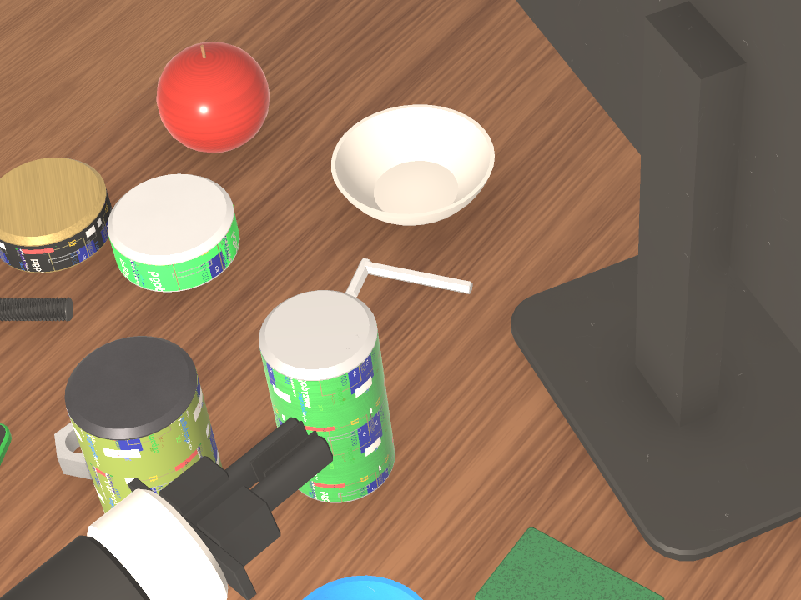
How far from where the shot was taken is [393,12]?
132.0cm

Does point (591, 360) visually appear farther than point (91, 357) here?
Yes

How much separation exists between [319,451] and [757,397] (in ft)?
0.975

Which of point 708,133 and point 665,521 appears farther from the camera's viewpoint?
point 665,521

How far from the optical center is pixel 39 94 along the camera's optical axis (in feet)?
8.089

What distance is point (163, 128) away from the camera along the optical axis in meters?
1.252

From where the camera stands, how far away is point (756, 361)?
104.6 centimetres

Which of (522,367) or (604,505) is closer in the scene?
(604,505)

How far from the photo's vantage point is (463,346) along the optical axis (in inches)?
42.78

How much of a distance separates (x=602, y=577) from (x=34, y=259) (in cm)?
45.2

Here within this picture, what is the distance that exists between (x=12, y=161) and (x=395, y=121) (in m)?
1.293

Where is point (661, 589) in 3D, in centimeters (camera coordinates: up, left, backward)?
(-16.2, -14.5, -95.4)

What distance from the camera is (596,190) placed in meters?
1.171

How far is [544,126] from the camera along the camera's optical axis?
1219 mm

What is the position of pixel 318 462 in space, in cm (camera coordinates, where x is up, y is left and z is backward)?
(-8.4, 4.2, -87.8)

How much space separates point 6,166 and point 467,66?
1248 millimetres

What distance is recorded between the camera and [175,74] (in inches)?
46.67

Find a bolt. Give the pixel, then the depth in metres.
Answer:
(36, 309), 1.115 metres
